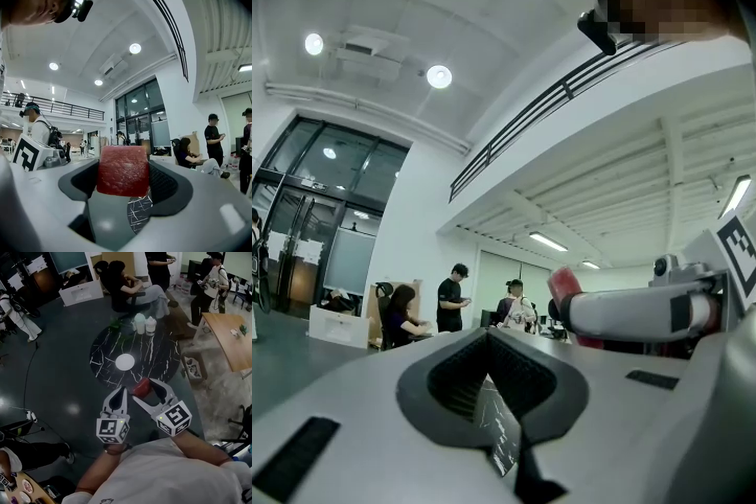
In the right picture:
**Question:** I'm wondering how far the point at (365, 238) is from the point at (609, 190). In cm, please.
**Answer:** 452 centimeters

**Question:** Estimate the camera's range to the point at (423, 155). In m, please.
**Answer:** 3.34 meters

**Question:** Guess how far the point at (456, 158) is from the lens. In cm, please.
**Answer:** 398 centimeters

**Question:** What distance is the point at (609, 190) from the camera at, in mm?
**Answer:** 1958 millimeters

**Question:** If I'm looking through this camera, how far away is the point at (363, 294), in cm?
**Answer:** 249 centimeters

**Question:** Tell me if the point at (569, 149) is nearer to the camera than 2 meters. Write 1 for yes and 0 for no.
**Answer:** 1

